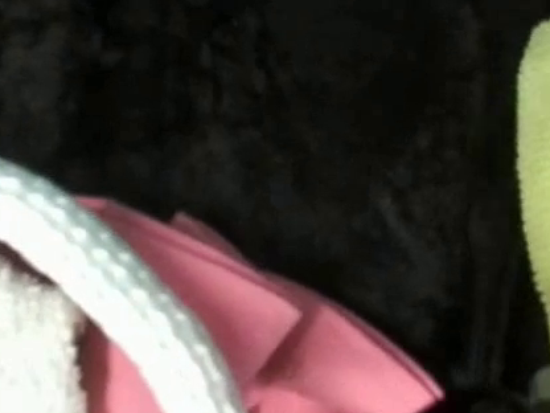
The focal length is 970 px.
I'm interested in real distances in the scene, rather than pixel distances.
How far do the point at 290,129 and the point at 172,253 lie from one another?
4.1cm

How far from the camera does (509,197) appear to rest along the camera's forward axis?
0.213 m

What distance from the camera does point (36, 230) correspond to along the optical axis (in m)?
0.197

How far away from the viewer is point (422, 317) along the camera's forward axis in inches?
8.79

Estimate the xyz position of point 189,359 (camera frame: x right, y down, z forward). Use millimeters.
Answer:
(-15, 28, 187)

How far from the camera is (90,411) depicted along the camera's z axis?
19.8cm

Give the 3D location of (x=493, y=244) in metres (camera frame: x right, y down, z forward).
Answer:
(0.049, 0.009, 0.216)

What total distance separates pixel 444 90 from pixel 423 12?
18 millimetres

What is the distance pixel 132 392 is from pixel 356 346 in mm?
50

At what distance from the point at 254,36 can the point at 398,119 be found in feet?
0.123

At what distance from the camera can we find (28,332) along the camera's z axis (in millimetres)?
194

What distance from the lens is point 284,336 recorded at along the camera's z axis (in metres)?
0.208

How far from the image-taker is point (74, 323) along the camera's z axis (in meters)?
0.197

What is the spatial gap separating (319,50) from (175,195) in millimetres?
48

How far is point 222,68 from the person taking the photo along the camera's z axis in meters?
0.227

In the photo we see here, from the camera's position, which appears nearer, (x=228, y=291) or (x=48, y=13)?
(x=228, y=291)

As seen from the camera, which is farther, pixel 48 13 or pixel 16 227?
pixel 48 13

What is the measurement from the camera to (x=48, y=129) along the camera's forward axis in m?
0.241

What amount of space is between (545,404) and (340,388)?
0.304ft

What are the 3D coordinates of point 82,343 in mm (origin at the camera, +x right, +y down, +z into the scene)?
(-36, 27, 201)

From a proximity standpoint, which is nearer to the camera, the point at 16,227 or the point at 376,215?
the point at 16,227
